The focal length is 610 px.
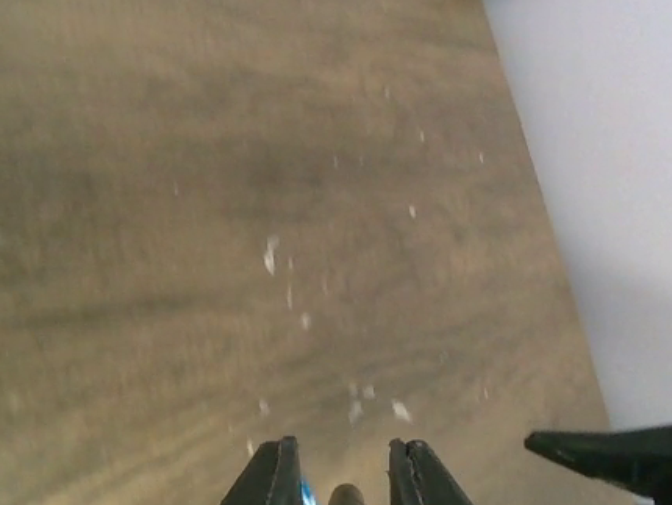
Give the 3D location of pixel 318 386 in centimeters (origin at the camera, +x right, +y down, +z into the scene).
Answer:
(-1.1, 8.0, 36.7)

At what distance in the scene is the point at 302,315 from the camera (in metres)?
0.374

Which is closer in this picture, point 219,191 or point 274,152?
point 219,191

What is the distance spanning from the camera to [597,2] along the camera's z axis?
736 mm

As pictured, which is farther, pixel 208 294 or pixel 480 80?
pixel 480 80

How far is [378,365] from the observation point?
0.418 meters

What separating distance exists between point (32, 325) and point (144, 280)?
0.058m

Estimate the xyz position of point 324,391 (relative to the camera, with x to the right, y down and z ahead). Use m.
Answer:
(-0.007, 0.084, 0.371)

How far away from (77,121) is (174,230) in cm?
6.9

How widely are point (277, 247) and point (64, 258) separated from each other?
13.4 centimetres

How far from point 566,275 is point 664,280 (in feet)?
0.369

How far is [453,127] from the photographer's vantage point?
23.99 inches

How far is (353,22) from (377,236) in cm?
19.1

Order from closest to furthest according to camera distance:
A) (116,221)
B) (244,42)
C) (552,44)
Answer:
(116,221)
(244,42)
(552,44)

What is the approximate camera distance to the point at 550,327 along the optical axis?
2.200 ft

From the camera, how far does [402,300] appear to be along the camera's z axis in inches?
18.11

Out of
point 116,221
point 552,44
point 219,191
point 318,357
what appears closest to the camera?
point 116,221

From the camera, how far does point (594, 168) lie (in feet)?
2.476

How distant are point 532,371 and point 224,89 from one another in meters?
0.410

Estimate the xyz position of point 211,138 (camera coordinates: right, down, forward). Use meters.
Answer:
(-0.072, -0.066, 0.354)

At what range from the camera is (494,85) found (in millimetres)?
730

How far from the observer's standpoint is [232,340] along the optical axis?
1.070ft

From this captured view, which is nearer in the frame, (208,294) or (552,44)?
(208,294)
